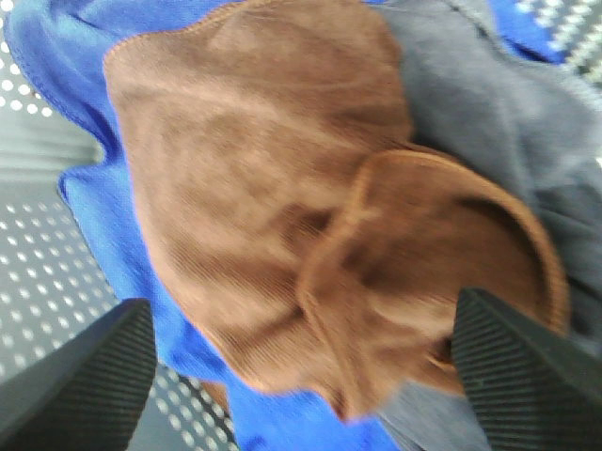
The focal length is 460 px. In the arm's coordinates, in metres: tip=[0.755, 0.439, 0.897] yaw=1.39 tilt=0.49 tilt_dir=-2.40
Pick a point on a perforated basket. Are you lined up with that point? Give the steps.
Perforated basket: pixel (38, 283)
Where the gripper would land: (356, 280)
Gap right in the picture ~ -0.169 m
Gap up in the picture ~ -0.020 m
Picture right, in the arm's axes = (cos(yaw), sin(yaw)) = (cos(1.39), sin(1.39)) = (0.180, 0.984)
Picture up, in the arm's axes = (-sin(yaw), cos(yaw)) = (-0.984, 0.180)
Move = gap right * picture right + gap up * picture up = -0.169 * (0.180, 0.984) + (-0.020) * (-0.984, 0.180) = (-0.011, -0.170) m
Target = tip + move = (0.755, 0.439) + (-0.011, -0.170) = (0.744, 0.269) m
Distance to move = sqrt((-0.011)**2 + (-0.170)**2) = 0.170 m
Lined up (within 0.02 m)? 0.170 >= 0.02, so no
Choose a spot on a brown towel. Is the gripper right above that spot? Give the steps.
Brown towel: pixel (255, 216)
Where the gripper would land: (356, 280)
Gap right in the picture ~ -0.049 m
Gap up in the picture ~ 0.019 m
Picture right, in the arm's axes = (cos(yaw), sin(yaw)) = (cos(1.39), sin(1.39)) = (0.180, 0.984)
Picture up, in the arm's axes = (-sin(yaw), cos(yaw)) = (-0.984, 0.180)
Move = gap right * picture right + gap up * picture up = -0.049 * (0.180, 0.984) + 0.019 * (-0.984, 0.180) = (-0.028, -0.045) m
Target = tip + move = (0.755, 0.439) + (-0.028, -0.045) = (0.727, 0.394) m
Distance to move = sqrt((-0.028)**2 + (-0.045)**2) = 0.053 m
Lined up (within 0.02 m)? 0.053 >= 0.02, so no
